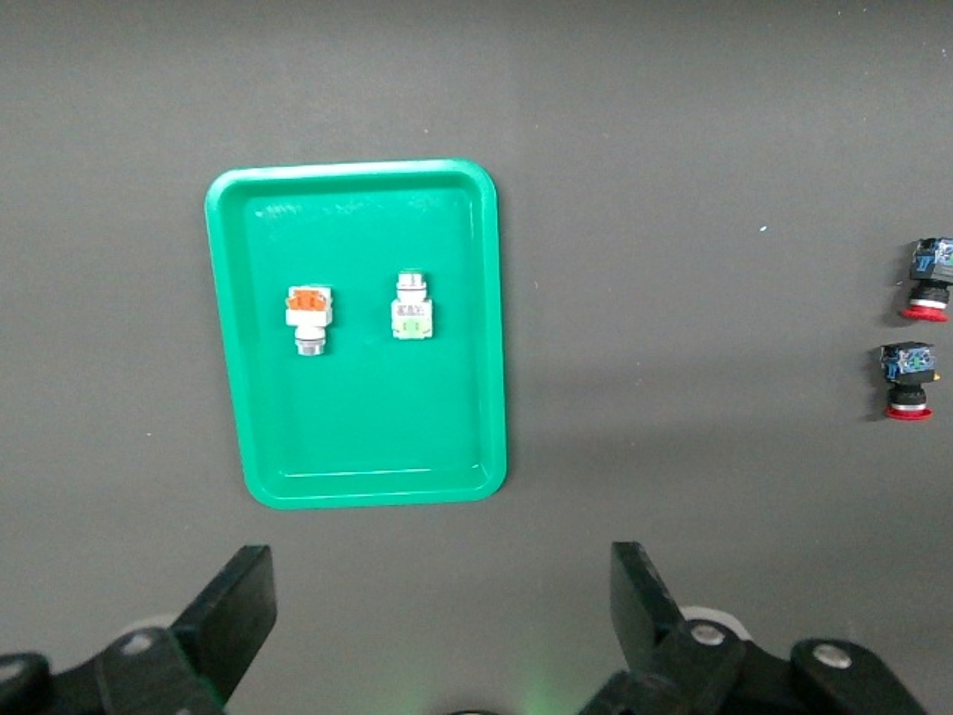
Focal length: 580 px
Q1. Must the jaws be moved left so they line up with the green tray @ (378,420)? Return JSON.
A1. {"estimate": true}

